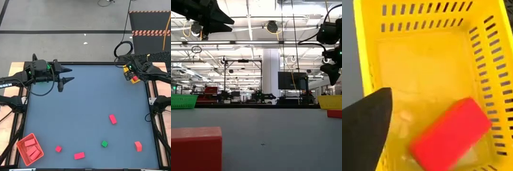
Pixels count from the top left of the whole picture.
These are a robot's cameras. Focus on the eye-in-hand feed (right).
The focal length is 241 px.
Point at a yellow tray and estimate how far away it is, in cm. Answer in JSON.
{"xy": [444, 85], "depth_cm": 21.8}
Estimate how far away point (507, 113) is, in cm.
19.8
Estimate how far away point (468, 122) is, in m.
0.19
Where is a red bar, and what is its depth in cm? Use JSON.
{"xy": [450, 137], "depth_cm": 18.1}
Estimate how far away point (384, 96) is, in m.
0.10
